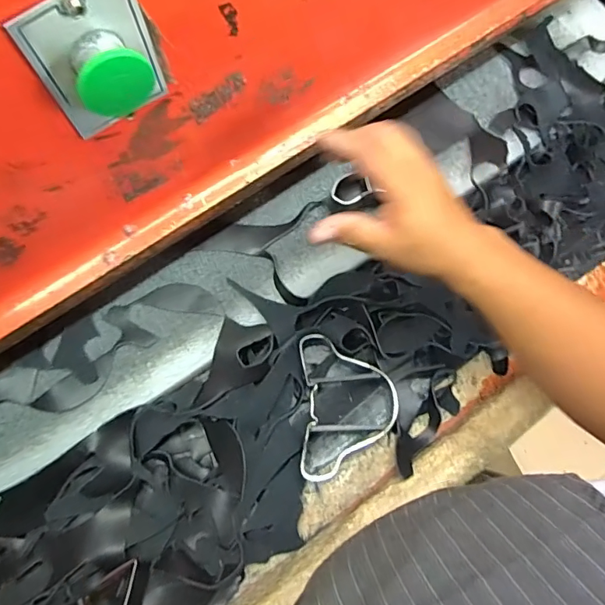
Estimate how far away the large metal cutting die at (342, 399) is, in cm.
45.9
